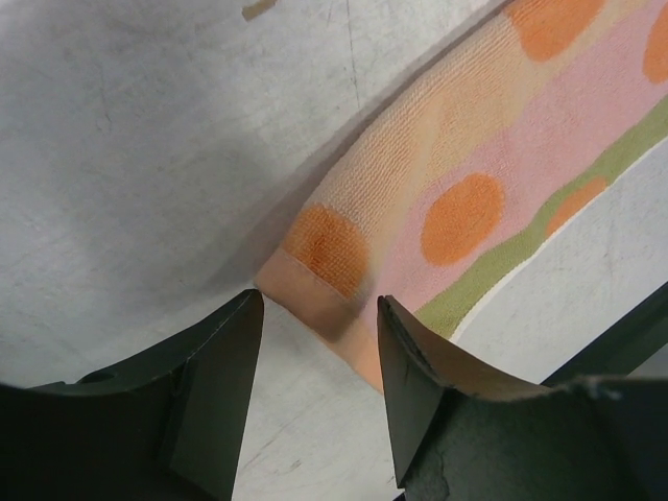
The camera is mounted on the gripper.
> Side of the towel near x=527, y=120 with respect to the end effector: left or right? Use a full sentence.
Aligning the TCP with the towel near x=527, y=120 requires a shift to the right.
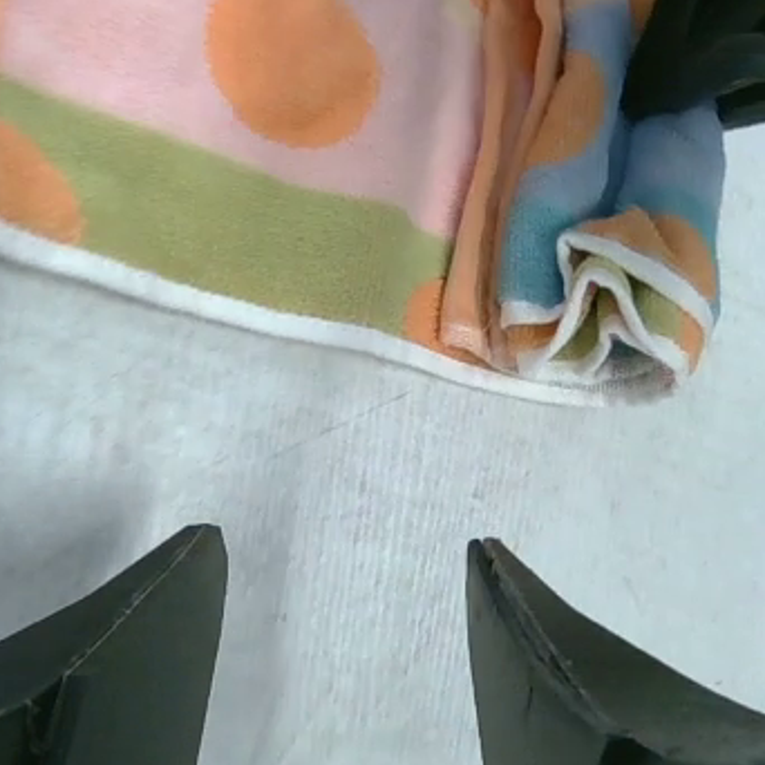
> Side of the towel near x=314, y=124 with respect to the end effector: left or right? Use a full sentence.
Aligning the TCP with the towel near x=314, y=124 requires a shift to the left.
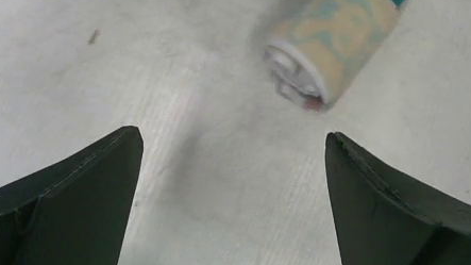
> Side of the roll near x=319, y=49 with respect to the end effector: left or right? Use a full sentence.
Aligning the TCP with the roll near x=319, y=49 requires a shift to the right.
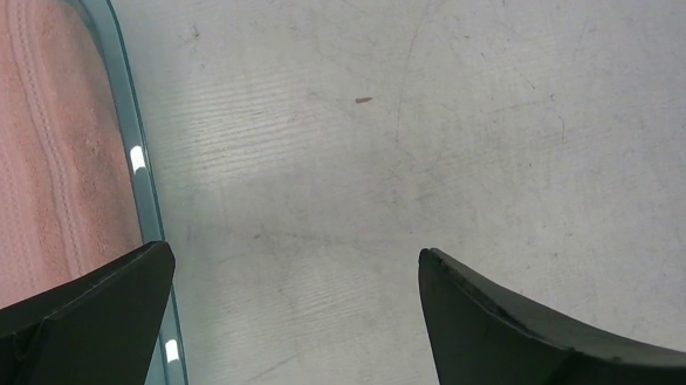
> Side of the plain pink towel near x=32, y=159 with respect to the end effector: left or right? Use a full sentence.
Aligning the TCP with the plain pink towel near x=32, y=159 requires a shift to the left.
